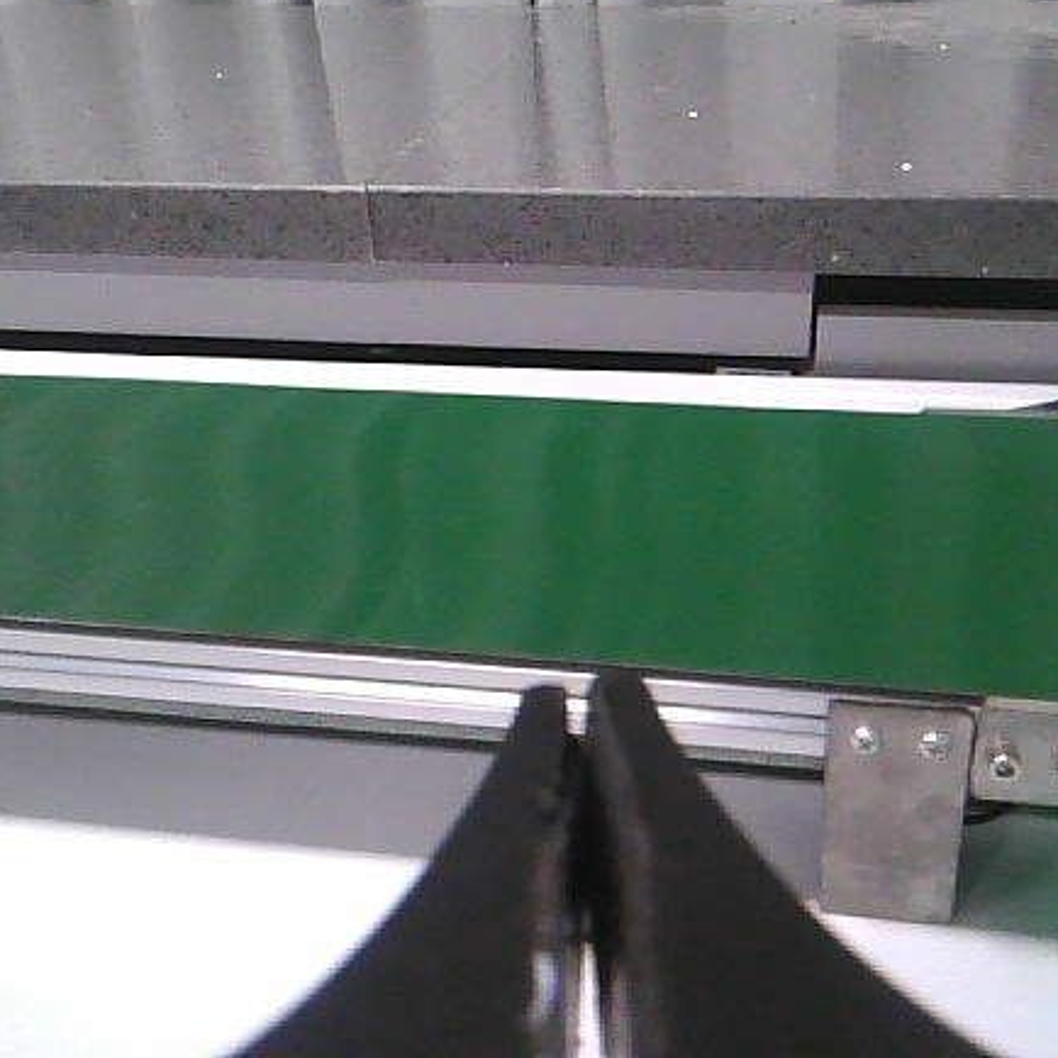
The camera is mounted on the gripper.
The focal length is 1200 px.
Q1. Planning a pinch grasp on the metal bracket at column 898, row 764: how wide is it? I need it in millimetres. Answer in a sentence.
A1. Measured across, the metal bracket at column 898, row 764 comes to 33 millimetres.

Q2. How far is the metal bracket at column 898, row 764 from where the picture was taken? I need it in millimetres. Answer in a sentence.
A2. From where the picture was taken, the metal bracket at column 898, row 764 is about 294 millimetres away.

